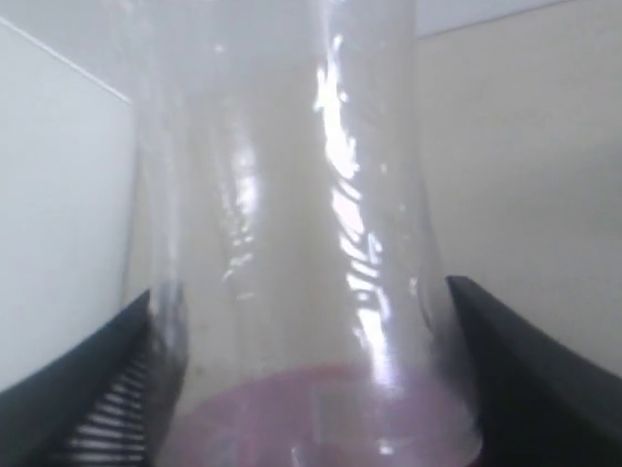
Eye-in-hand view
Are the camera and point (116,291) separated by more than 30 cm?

yes

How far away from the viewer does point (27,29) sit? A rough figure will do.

49 cm

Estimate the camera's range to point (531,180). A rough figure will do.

44 cm

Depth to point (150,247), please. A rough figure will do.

59 cm

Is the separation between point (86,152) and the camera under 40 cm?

no

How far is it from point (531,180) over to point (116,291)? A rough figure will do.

44 cm

